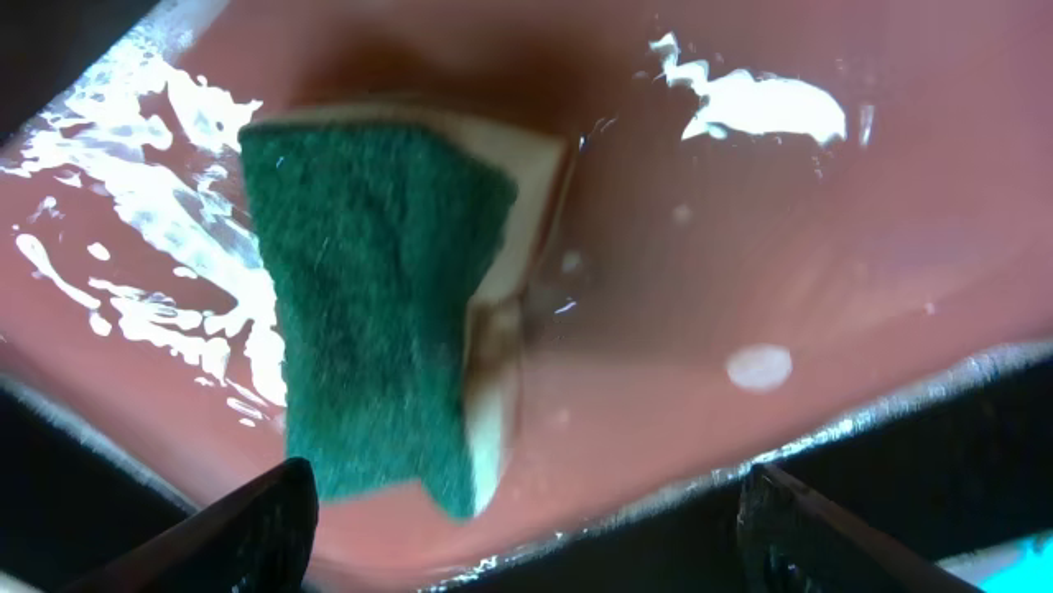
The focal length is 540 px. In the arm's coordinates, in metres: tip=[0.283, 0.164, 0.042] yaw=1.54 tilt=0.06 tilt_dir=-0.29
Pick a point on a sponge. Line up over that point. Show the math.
Sponge: at (400, 233)
Spot straight below the gripper: (527, 347)
Gap right in the image ≈ -0.021 m
Gap up in the image ≈ 0.040 m
Image right, in the arm's axes = (cos(yaw), sin(yaw)) = (cos(1.54), sin(1.54)) = (0.031, 1.000)
Image up, in the arm's axes = (-sin(yaw), cos(yaw)) = (-1.000, 0.031)
Move = gap right × image right + gap up × image up = -0.021 × (0.031, 1.000) + 0.040 × (-1.000, 0.031) = (-0.041, -0.020) m
Target = tip + move = (0.283, 0.164) + (-0.041, -0.020) = (0.242, 0.144) m
Length of the move = √((-0.041)² + (-0.020)²) = 0.046 m
Lined up before moving (within 0.02 m)? 0.046 ≥ 0.02, so no
